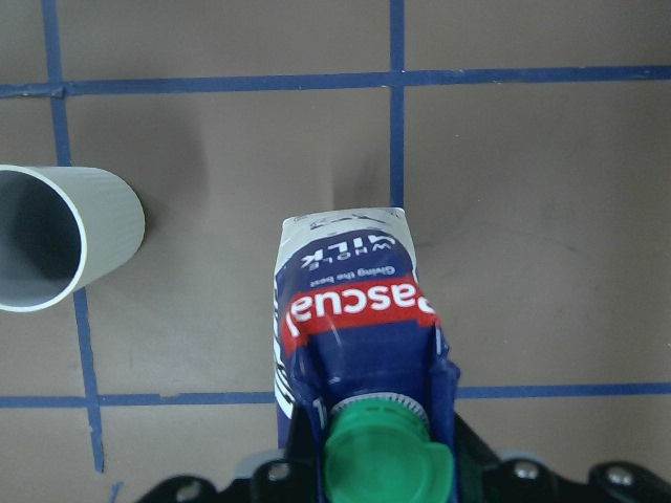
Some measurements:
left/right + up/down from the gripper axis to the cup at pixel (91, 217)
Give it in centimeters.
Move 15.3 centimeters left and 6.4 centimeters up.
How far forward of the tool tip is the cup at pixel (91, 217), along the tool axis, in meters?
It's 0.126 meters.
